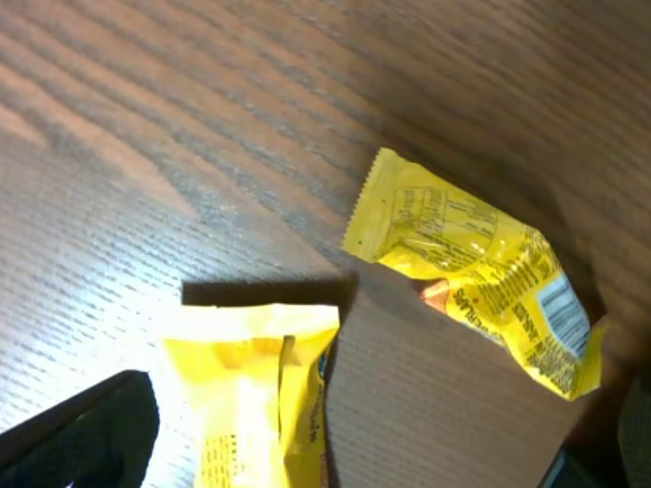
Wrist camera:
Depth reading at the yellow packet at (x=424, y=229)?
16.5 cm
Q: lateral offset of the yellow packet at (x=424, y=229) from the end effector's fingertips.
right: 1.3 cm
